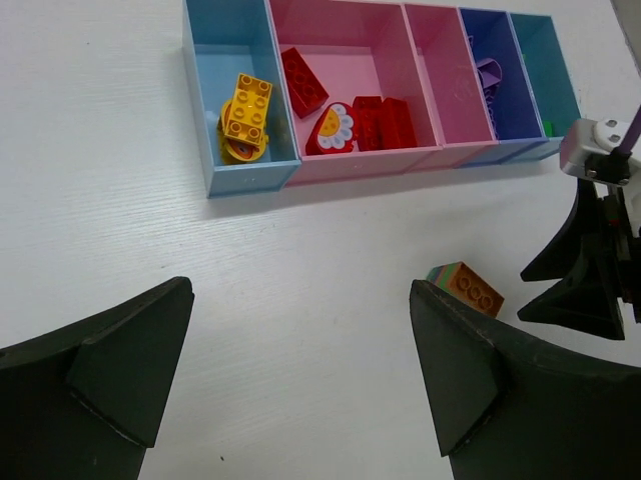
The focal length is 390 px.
Prompt: Holding the red lego seen at column 395, row 120 still, which way must the gripper be shifted, left or right as the camera sees it, to end up at the red lego seen at column 395, row 120?
Response: Right

Prompt: Which direction, left or right, must x grow across the image so that the yellow lego seen at column 243, row 127 gets a smaller x than the red lego seen at column 395, row 120?
Response: Right

